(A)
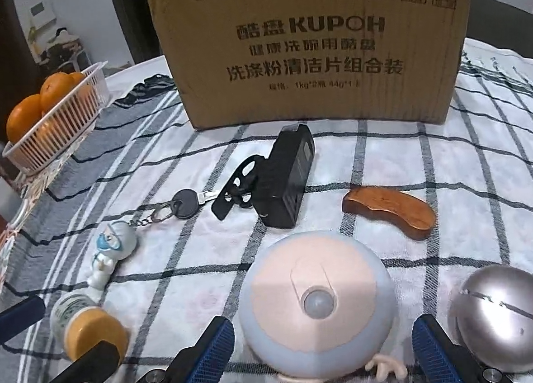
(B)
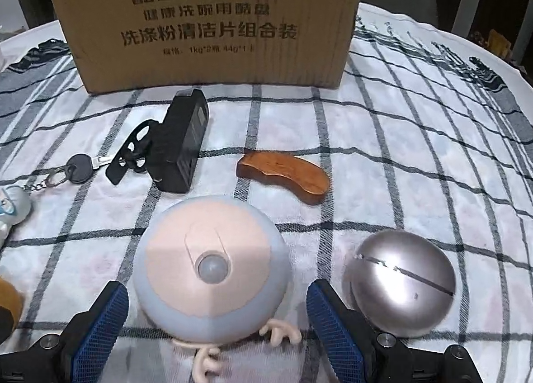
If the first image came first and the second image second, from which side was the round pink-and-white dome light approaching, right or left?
Right.

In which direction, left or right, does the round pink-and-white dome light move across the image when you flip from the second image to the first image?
Right.

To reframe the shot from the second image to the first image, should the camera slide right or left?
Left.

